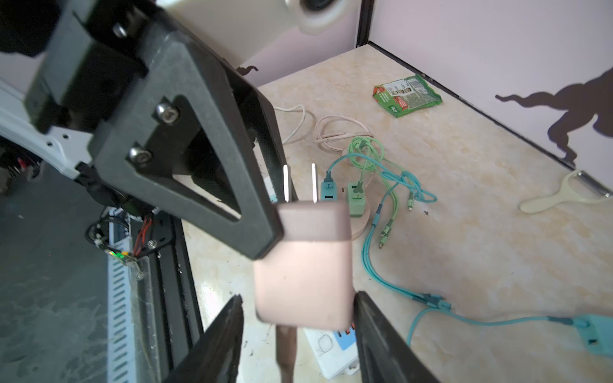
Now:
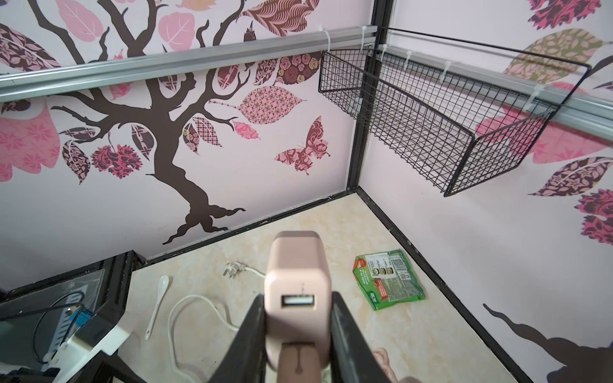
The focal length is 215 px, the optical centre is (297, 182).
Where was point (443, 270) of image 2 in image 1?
[458, 84]
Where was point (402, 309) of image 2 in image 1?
[421, 113]
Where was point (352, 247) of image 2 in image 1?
[369, 82]
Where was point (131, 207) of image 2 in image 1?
hidden
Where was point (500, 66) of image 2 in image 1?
out of view
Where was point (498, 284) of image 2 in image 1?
[514, 64]
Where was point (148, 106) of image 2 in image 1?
out of view
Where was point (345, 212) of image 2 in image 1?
[359, 59]
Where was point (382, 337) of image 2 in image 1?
[405, 132]
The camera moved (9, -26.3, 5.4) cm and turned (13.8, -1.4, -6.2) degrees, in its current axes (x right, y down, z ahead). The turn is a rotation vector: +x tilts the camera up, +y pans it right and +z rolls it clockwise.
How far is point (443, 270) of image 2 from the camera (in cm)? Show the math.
Same point in image 1: (458, 84)
Lens distortion: small, but non-square pixels can throw off triangulation
Estimated depth ≈ 54.0 cm
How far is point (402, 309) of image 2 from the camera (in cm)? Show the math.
Same point in image 1: (421, 113)
Lens distortion: small, but non-square pixels can throw off triangulation
Estimated depth ≈ 48.5 cm
